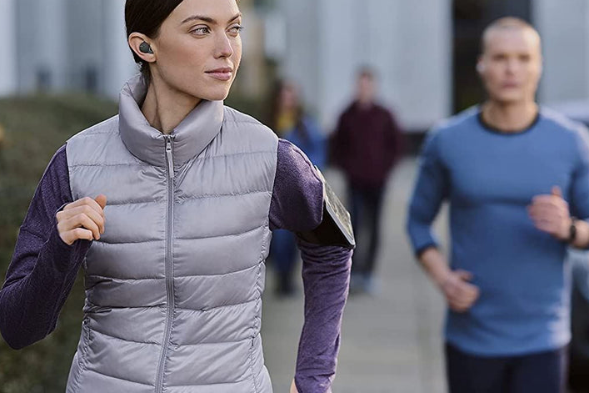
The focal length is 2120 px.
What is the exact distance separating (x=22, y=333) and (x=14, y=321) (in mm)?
41

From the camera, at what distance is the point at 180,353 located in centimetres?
421

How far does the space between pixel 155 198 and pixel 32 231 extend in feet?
0.96

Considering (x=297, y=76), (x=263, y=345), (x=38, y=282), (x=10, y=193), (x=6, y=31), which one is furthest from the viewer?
(x=297, y=76)

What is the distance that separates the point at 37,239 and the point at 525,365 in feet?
10.8

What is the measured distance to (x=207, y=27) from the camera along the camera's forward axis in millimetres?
4239

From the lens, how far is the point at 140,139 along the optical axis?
4209 mm

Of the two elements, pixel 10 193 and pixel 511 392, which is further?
pixel 10 193

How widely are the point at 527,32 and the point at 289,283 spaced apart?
1044 centimetres

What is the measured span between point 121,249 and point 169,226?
105mm

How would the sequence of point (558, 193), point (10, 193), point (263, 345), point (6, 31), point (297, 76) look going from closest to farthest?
point (558, 193) → point (10, 193) → point (263, 345) → point (6, 31) → point (297, 76)

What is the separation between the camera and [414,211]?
7.95m

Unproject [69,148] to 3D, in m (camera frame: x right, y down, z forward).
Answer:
(-0.46, -0.10, 4.34)

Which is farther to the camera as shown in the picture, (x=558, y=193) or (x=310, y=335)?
(x=558, y=193)

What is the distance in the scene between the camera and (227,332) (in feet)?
14.0

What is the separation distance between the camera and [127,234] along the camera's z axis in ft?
13.7

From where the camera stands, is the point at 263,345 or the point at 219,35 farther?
the point at 263,345

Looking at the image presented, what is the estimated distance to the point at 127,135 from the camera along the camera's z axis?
14.0 ft

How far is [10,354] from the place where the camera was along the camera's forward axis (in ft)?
23.7

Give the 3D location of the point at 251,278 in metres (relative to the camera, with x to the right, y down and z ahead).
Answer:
(-0.09, 0.17, 4.36)

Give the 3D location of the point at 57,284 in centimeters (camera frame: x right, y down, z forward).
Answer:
(-45, 17, 406)

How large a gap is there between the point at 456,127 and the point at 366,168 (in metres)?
10.7

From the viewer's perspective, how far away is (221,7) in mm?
4226
